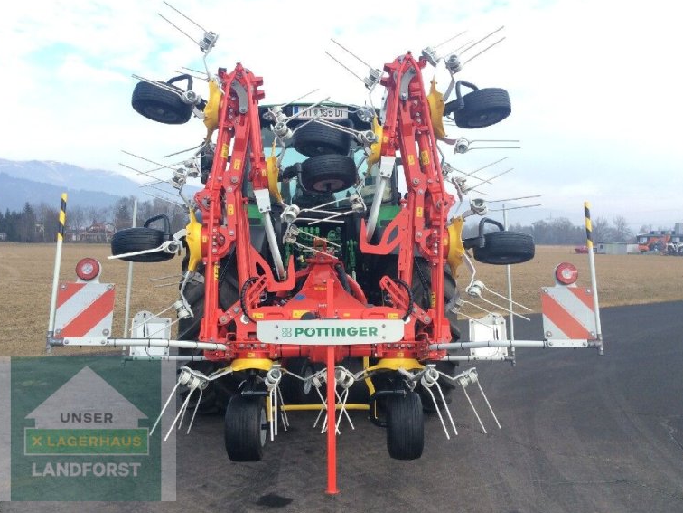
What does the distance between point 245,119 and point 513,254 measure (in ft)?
7.23

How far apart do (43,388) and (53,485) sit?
8.02 ft

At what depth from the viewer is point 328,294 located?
377 centimetres

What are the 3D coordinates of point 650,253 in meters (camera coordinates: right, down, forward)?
(35.51, -0.32, 66.52)

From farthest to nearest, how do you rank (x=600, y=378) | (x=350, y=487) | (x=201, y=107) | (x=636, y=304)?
(x=636, y=304)
(x=600, y=378)
(x=201, y=107)
(x=350, y=487)

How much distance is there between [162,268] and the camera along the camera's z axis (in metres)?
26.2

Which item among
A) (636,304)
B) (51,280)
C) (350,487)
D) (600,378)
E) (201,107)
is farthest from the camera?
(51,280)

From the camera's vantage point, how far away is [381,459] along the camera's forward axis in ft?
13.6

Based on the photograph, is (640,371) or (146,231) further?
(640,371)

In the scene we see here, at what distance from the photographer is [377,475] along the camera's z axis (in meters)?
3.82

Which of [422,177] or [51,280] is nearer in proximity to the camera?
[422,177]

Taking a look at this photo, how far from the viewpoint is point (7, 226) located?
71386 millimetres

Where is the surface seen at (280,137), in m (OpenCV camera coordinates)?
(-0.44, -0.87, 4.16)

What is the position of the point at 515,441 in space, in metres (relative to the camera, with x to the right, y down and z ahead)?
(1.38, 1.47, 4.60)

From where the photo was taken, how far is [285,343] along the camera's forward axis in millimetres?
3409

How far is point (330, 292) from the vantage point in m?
3.79

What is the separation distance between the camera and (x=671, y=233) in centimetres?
7376

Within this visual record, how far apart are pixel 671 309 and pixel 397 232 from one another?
1199cm

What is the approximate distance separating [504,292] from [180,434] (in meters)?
13.6

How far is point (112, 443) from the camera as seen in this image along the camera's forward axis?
14.4 feet

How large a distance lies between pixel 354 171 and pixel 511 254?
4.23 feet

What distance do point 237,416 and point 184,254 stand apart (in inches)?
51.9
